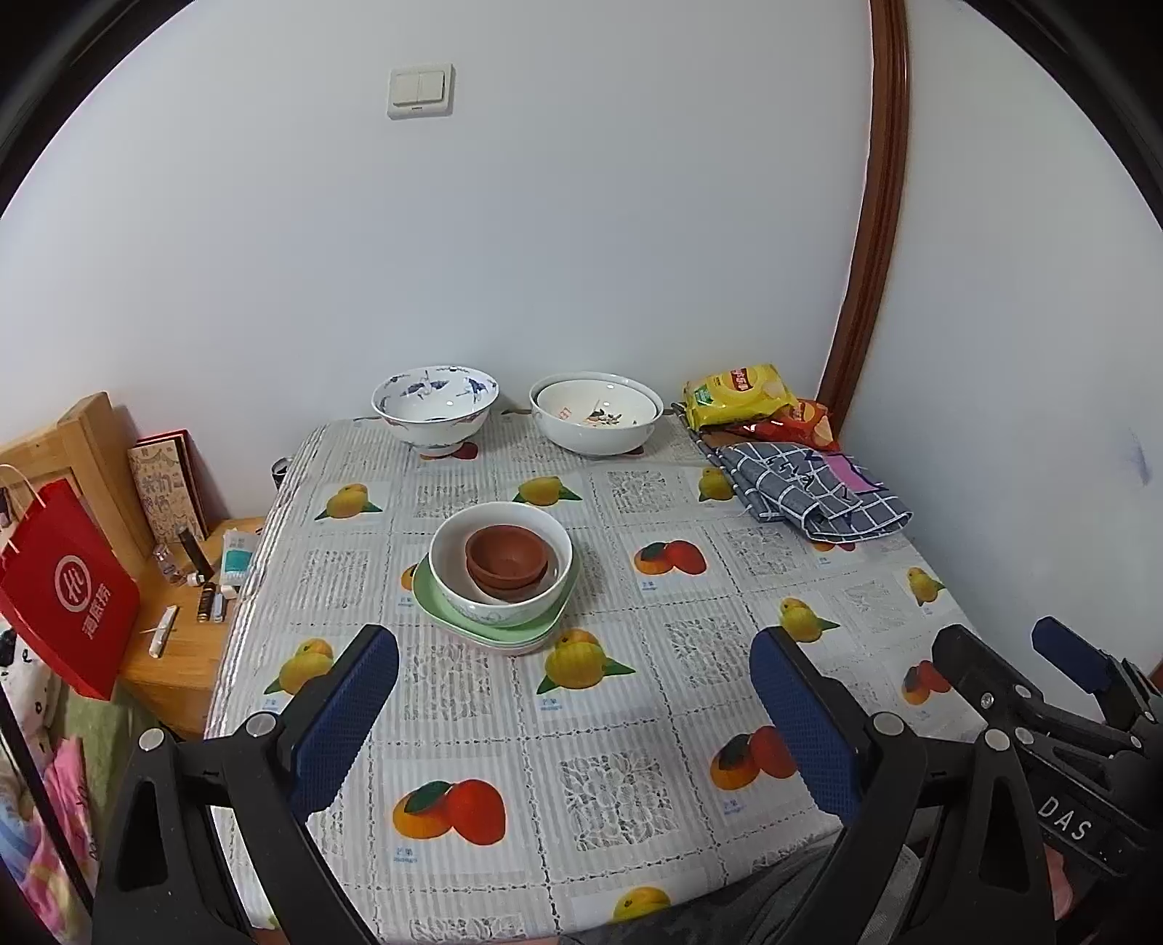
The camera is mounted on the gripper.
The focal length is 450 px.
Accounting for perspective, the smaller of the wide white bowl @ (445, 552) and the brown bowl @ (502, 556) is the brown bowl.
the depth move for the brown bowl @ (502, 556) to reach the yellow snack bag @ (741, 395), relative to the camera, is farther
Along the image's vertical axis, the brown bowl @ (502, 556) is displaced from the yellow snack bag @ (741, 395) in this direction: down.
